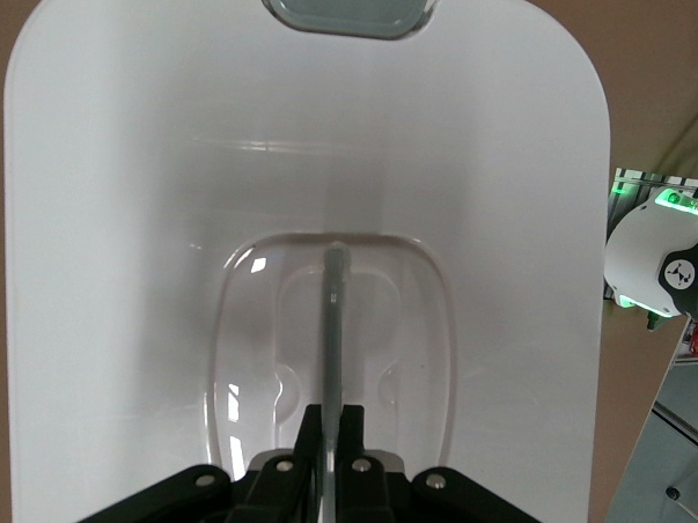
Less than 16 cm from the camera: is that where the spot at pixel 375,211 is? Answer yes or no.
No
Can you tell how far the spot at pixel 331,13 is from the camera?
Roughly 18.3 cm from the viewpoint.
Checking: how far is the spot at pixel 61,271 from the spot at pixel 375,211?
Approximately 13.1 cm.
